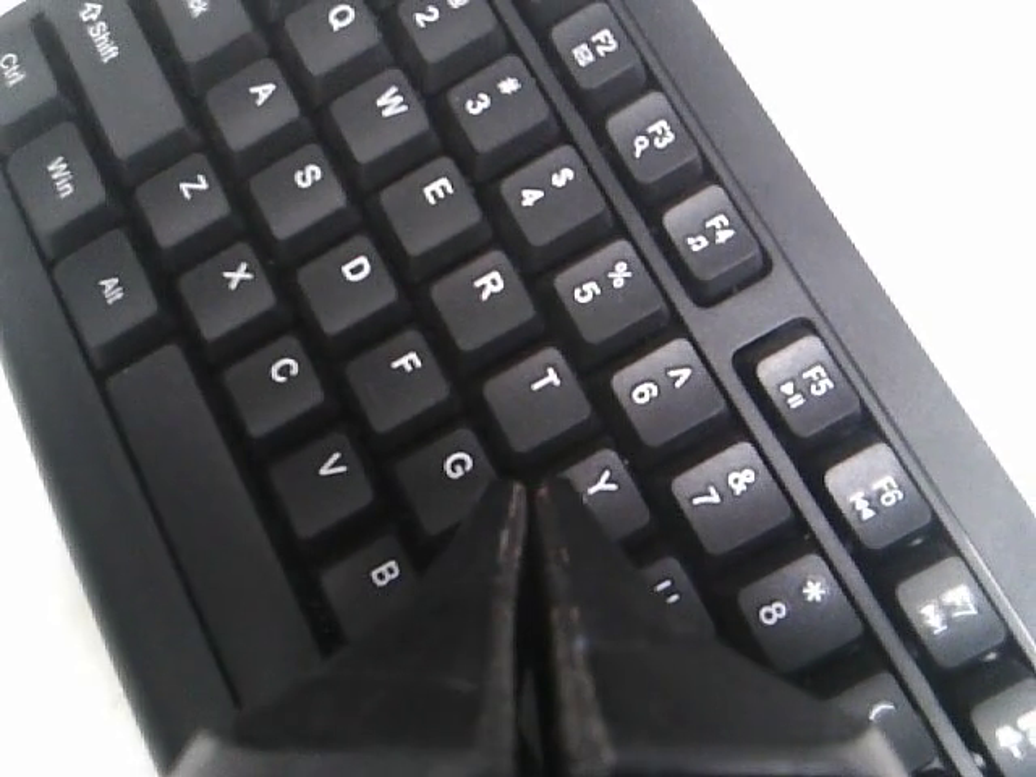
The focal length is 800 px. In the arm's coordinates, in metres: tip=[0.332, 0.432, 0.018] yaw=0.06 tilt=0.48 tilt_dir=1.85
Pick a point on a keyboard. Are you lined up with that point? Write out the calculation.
Keyboard: pixel (347, 263)
Where the gripper would land: (530, 573)
Offset right in the image: about -0.032 m
Offset up in the image: about 0.051 m
Image right, in the arm's axes = (cos(yaw), sin(yaw)) = (cos(0.06), sin(0.06)) = (0.998, 0.060)
Image up, in the arm's axes = (-sin(yaw), cos(yaw)) = (-0.060, 0.998)
Move = offset right * image right + offset up * image up = -0.032 * (0.998, 0.060) + 0.051 * (-0.060, 0.998) = (-0.035, 0.049) m
Target = tip + move = (0.332, 0.432) + (-0.035, 0.049) = (0.297, 0.481) m
Distance to move = sqrt((-0.035)^2 + 0.049^2) = 0.060 m
Lined up (within 0.02 m)? 0.060 >= 0.02, so no
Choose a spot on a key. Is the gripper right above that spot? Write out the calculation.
Key: pixel (146, 133)
Where the gripper would land: (530, 573)
Offset right in the image: about -0.071 m
Offset up in the image: about 0.075 m
Image right, in the arm's axes = (cos(yaw), sin(yaw)) = (cos(0.06), sin(0.06)) = (0.998, 0.060)
Image up, in the arm's axes = (-sin(yaw), cos(yaw)) = (-0.060, 0.998)
Move = offset right * image right + offset up * image up = -0.071 * (0.998, 0.060) + 0.075 * (-0.060, 0.998) = (-0.075, 0.071) m
Target = tip + move = (0.332, 0.432) + (-0.075, 0.071) = (0.257, 0.503) m
Distance to move = sqrt((-0.075)^2 + 0.071^2) = 0.103 m
Lined up (within 0.02 m)? 0.103 >= 0.02, so no
